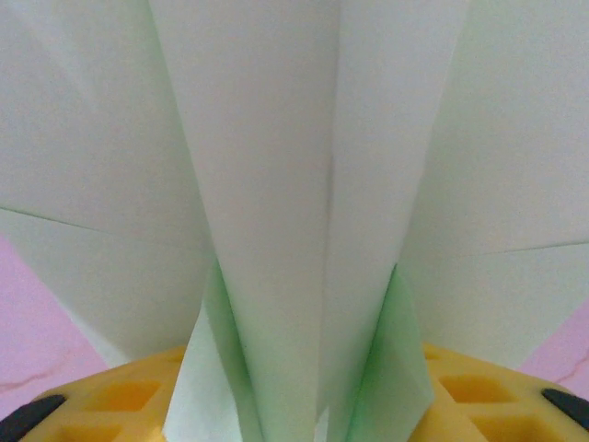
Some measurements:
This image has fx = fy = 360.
| sideways and up-down end effector shift to the plane at pixel x=277, y=184 (mm; positive means right and up) | -5, 48 |
| the plane at pixel x=277, y=184 observed depth (mm) | 68 |
